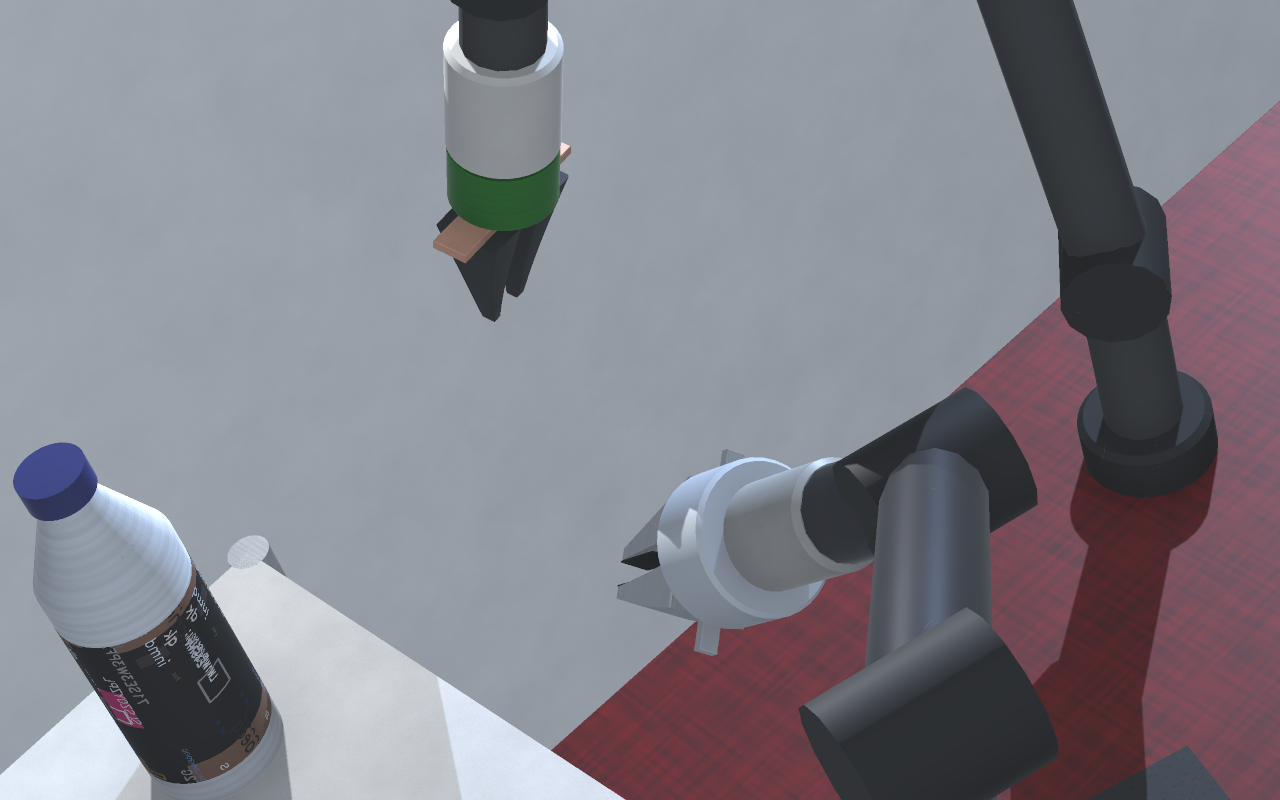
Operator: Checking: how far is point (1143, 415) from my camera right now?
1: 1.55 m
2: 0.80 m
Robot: 1
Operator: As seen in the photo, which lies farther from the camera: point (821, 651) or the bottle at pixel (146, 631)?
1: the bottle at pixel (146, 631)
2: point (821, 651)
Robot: 2
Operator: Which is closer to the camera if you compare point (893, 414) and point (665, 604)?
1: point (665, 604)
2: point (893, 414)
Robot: 1
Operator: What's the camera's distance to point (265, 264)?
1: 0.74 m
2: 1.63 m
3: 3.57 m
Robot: 2
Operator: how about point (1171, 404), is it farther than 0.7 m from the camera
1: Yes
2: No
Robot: 1
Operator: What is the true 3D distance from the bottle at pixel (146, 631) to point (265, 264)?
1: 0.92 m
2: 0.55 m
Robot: 2
